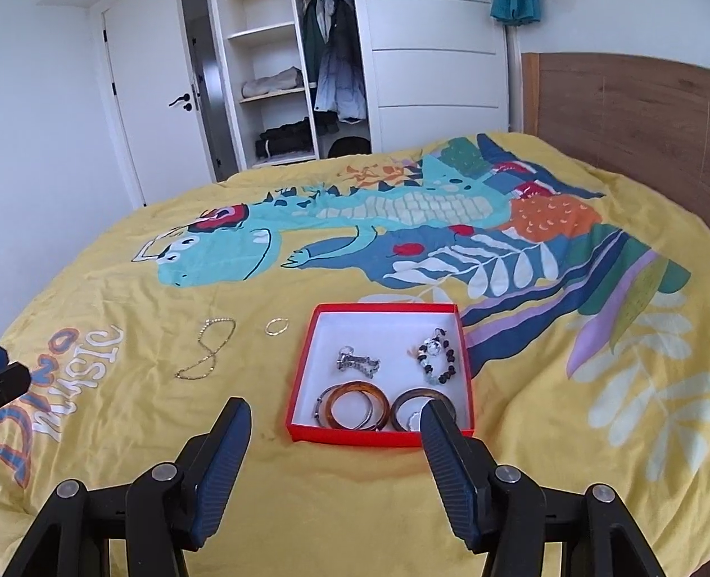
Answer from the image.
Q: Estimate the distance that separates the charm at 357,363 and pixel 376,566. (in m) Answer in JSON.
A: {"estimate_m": 0.258}
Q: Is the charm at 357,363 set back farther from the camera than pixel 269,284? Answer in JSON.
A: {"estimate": false}
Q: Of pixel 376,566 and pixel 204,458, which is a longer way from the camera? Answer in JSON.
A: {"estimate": "pixel 376,566"}
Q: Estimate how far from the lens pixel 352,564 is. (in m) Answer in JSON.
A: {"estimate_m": 0.237}
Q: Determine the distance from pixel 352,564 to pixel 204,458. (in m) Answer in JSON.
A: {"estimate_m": 0.261}
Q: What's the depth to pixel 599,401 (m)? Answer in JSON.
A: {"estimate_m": 0.325}
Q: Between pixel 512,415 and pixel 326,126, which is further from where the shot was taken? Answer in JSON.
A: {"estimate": "pixel 326,126"}
